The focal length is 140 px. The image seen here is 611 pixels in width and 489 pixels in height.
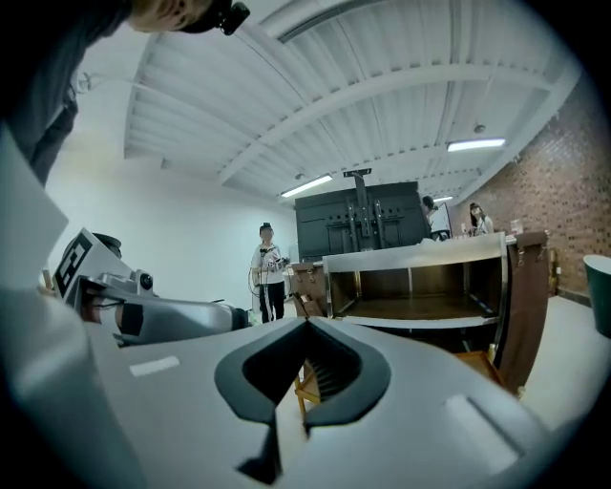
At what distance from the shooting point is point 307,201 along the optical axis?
4.449 ft

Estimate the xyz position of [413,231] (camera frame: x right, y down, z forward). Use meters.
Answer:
(0.916, -0.107, 1.069)

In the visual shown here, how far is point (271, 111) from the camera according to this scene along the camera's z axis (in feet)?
4.719

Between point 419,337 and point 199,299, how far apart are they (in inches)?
107.76

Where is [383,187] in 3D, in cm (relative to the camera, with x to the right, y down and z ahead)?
(70.3, -51.8, 118.8)

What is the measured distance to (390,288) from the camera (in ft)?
2.858

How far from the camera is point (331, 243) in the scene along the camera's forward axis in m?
1.247

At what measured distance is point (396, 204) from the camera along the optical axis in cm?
108.7

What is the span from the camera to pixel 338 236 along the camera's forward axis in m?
1.230

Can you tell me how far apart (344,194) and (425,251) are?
96.9cm

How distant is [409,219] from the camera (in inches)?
42.90

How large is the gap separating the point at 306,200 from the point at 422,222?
1.078m

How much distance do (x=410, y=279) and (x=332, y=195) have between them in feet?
3.105

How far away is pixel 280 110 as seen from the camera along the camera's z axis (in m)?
1.443

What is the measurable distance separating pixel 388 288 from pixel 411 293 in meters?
0.160

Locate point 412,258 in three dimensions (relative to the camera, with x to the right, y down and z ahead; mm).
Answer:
(389, 52, 460)

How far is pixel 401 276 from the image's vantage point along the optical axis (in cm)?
83.3

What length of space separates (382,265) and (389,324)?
26.6 centimetres
